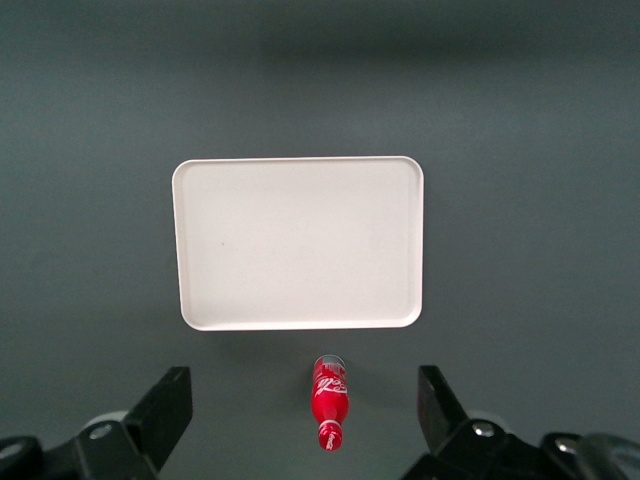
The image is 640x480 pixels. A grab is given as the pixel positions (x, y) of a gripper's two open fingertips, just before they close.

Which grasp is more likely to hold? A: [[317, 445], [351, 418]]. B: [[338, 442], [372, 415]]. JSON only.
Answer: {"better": "A", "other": "slips"}

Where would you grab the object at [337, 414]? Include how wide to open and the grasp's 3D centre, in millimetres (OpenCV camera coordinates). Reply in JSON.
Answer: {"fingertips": [[309, 421], [348, 418]], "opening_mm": 50, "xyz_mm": [6, 228, 487]}

